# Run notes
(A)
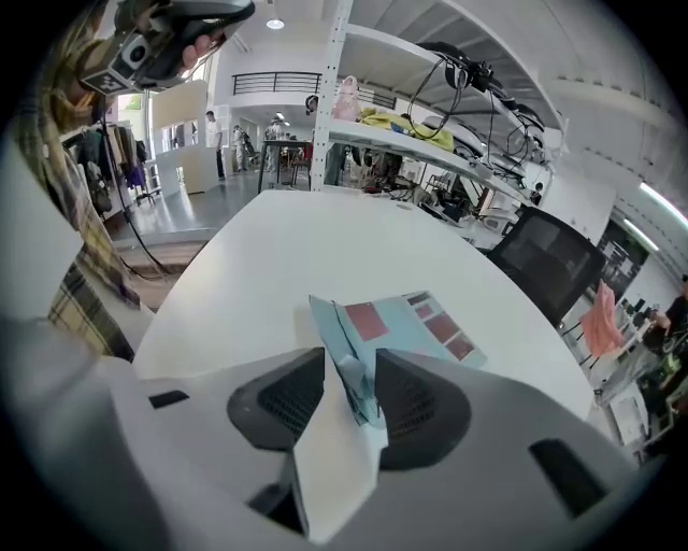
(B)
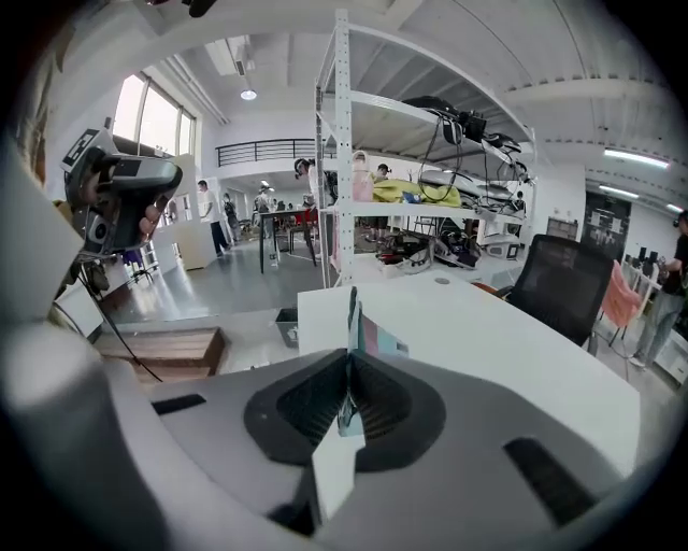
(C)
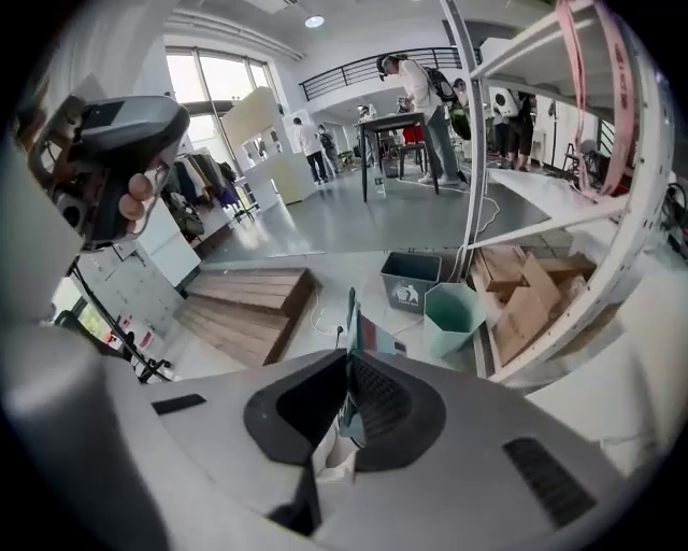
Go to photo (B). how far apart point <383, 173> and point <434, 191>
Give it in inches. 108.4 in
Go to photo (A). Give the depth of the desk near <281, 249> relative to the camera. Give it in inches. 9.5 in
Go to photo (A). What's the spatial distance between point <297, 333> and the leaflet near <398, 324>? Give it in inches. 3.9 in
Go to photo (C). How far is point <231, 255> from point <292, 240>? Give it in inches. 31.4 in
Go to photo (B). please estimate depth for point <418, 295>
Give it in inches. 19.0 in
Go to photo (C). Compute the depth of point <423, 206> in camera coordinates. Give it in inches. 46.7 in
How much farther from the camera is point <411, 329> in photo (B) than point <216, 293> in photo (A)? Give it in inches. 7.4 in
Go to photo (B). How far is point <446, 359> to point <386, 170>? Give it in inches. 137.2 in
